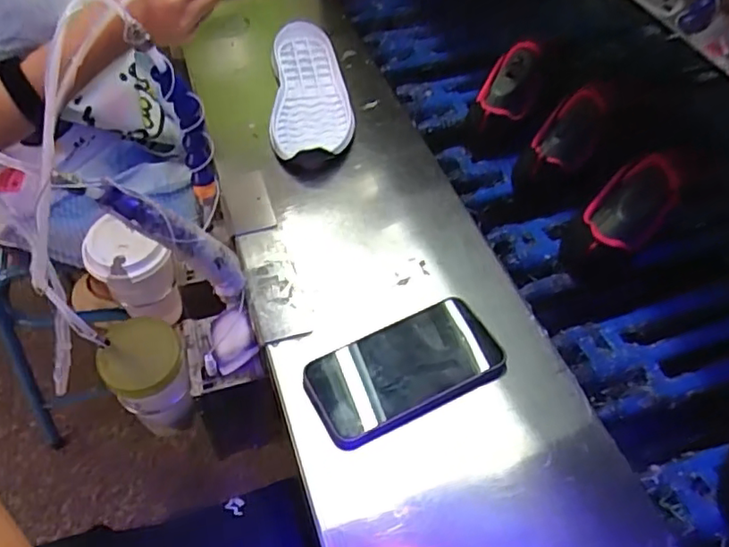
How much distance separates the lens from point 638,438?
1.748ft

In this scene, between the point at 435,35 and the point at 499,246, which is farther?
the point at 435,35

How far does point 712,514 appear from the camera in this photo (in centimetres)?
48.8

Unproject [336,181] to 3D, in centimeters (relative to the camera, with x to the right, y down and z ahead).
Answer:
(-3.2, -10.4, 67.5)

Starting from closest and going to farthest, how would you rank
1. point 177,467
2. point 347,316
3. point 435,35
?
1. point 347,316
2. point 435,35
3. point 177,467

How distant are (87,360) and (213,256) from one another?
3.022ft

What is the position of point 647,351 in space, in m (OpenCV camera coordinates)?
(0.271, 0.075, 0.584)

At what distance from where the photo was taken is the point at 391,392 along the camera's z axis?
490mm

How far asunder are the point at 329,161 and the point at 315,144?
1.04 inches

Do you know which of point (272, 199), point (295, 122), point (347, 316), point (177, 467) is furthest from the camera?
point (177, 467)

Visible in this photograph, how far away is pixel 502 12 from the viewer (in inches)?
40.44

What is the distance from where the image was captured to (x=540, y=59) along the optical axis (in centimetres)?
73.7

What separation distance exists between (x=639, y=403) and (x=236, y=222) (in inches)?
16.81

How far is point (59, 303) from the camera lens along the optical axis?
0.538 m

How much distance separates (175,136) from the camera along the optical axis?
2.746 ft

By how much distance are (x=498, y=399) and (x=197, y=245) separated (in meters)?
0.287

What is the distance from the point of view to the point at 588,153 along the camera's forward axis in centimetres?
69.1

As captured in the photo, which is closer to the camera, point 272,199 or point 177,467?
point 272,199

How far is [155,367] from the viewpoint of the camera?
540 millimetres

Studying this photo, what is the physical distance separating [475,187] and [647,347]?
0.266 metres

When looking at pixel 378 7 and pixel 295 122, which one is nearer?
pixel 295 122

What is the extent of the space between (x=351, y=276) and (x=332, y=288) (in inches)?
0.90

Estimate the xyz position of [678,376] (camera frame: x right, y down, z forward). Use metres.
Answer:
(0.293, 0.097, 0.571)
